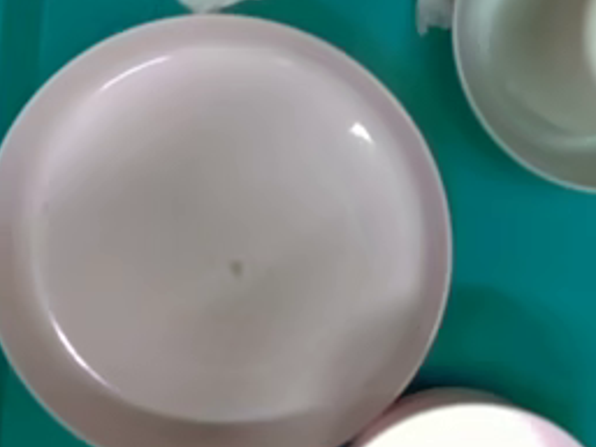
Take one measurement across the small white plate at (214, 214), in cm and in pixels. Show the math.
Physical size ≈ 18.4 cm
Opposite edges: (50, 411), (378, 84)
Apparent size = sqrt((378 - 50)^2 + (411 - 84)^2) = 463 px
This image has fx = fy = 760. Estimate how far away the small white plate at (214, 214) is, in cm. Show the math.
Distance from the camera = focal length * physical size / apparent size = 760 * 18.4 / 463 = 30.2 cm
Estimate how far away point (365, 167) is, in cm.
30.1
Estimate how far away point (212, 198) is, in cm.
31.0
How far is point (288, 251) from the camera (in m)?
0.313
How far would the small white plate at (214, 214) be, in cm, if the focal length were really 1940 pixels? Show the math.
Distance from the camera = focal length * physical size / apparent size = 1940 * 18.4 / 463 = 77.1 cm
